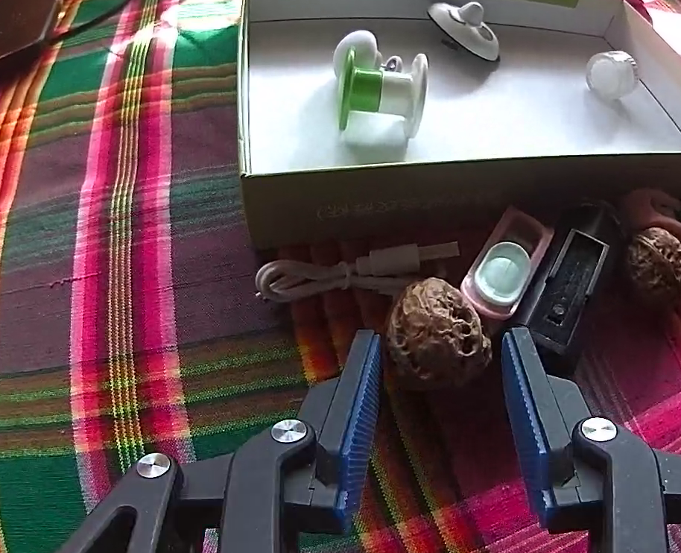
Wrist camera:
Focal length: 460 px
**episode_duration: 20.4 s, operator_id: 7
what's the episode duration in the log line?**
The episode duration is 20.4 s.

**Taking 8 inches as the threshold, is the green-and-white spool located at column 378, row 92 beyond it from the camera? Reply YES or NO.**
NO

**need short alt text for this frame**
Gripper reaching toward small items on plaid cloth

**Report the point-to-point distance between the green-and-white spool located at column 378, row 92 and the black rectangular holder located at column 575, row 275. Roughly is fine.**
~4 inches

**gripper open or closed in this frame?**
The gripper is open, with a clear gap between the jaws.

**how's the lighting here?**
Bright daylight, glare at top left

